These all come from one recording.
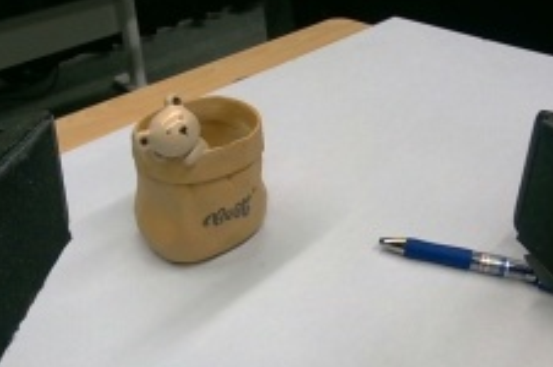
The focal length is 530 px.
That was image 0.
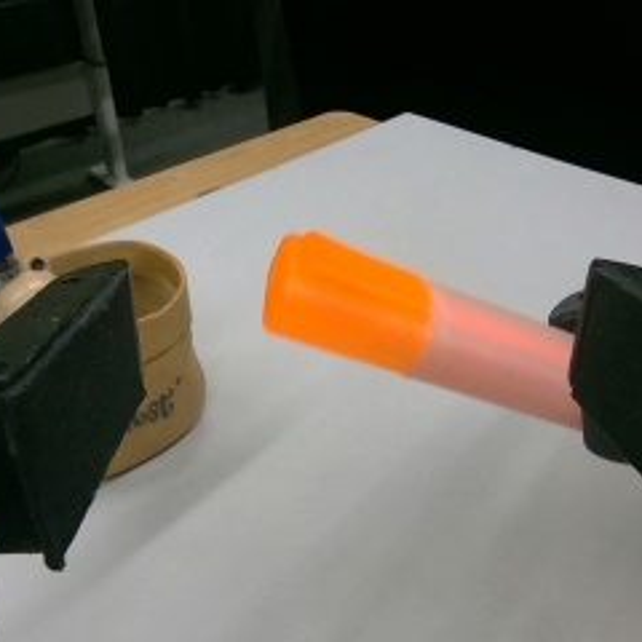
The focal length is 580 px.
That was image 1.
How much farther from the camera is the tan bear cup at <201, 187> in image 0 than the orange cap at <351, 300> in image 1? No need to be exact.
7 in.

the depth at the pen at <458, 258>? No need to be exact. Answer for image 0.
12 in.

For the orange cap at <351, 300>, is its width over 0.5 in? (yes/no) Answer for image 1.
Yes.

